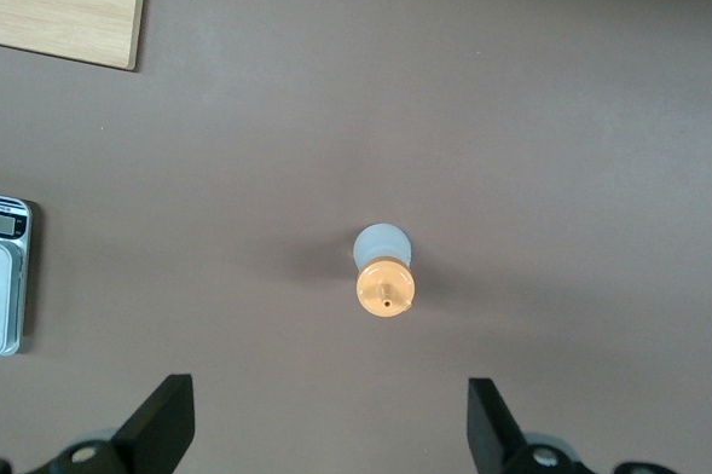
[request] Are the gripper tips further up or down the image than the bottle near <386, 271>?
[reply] The gripper tips are further down in the image.
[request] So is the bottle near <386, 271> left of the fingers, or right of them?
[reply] Right, judging by the image.
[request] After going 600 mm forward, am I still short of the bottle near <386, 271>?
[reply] nope
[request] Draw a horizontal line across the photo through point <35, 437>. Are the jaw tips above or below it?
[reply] In the photo, the jaw tips are above point <35, 437>.
